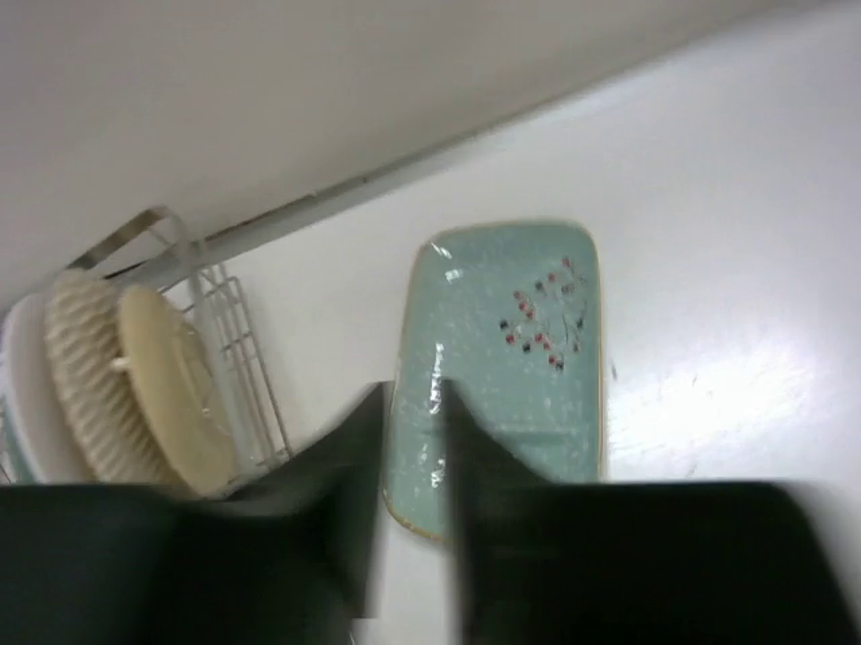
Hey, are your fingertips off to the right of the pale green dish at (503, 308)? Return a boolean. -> false
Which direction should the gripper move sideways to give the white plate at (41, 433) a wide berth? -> right
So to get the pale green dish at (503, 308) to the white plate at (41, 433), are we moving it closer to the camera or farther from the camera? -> closer
